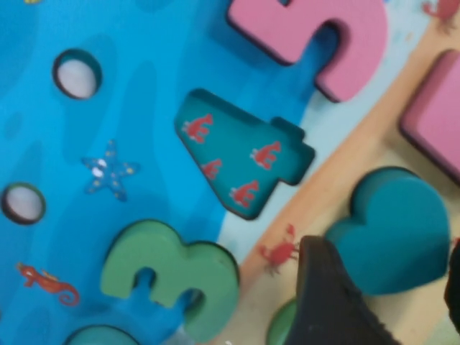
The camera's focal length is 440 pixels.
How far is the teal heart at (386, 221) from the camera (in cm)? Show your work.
Actual size ≈ 3.4 cm
Edges: (361, 180), (424, 283)
Size in pixels = √((424 - 361)² + (283 - 180)²) = 121 px
Distance from the camera = focal length · actual size / size in pixels = 440 · 3.4 / 121 = 12.4 cm
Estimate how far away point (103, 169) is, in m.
0.12
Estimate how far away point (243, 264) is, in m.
0.13
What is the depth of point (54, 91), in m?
0.11
